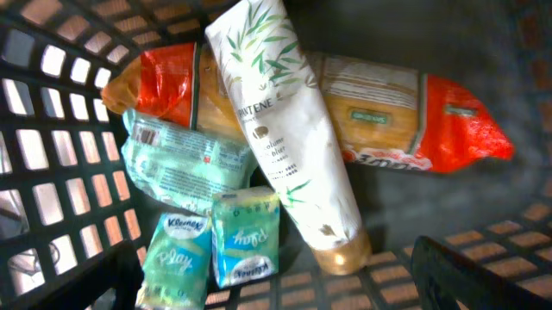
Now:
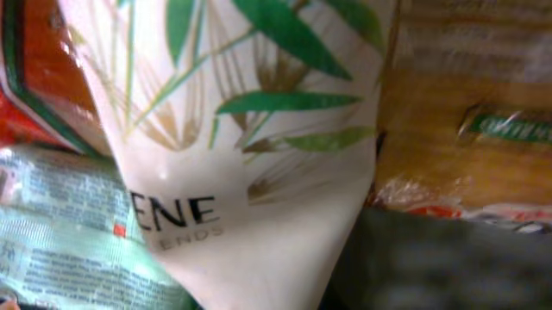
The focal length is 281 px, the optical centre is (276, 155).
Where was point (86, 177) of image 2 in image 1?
[193, 134]
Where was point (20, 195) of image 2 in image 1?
[160, 142]
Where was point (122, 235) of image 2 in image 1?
[208, 162]
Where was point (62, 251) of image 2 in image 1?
[178, 169]
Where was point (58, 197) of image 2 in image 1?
[178, 143]
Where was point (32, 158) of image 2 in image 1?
[168, 125]
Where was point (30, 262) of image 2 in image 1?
[163, 173]
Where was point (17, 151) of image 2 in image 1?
[162, 121]
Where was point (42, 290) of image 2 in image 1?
[167, 188]
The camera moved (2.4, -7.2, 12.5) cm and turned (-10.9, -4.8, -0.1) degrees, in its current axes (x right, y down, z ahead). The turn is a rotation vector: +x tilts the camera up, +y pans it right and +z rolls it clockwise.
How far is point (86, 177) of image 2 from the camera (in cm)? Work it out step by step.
Match in image 1: (193, 134)
Lens distortion: small
Corrected for the turn = (193, 134) rotated by (10.9, 4.8, 0.1) degrees = (216, 80)
Disparity in x = 216 − 86 = 130 px
Pixels from centre = 216 − 276 = -60 px
Depth = (focal length × move right − pixels from centre × move ahead) / disparity = (281 × 2.4 − (-60) × 12.5) / 130 = (674.4 − (-750)) / 130 = 1424.4 / 130 = 11.0 cm
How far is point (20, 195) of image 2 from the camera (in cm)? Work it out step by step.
Match in image 1: (160, 142)
Lens distortion: small
Corrected for the turn = (160, 142) rotated by (10.9, 4.8, 0.1) degrees = (184, 88)
Disparity in x = 184 − 20 = 164 px
Pixels from centre = 184 − 276 = -92 px
Depth = (focal length × move right − pixels from centre × move ahead) / disparity = (281 × 2.4 − (-92) × 12.5) / 164 = (674.4 − (-1150)) / 164 = 1824.4 / 164 = 11.1 cm
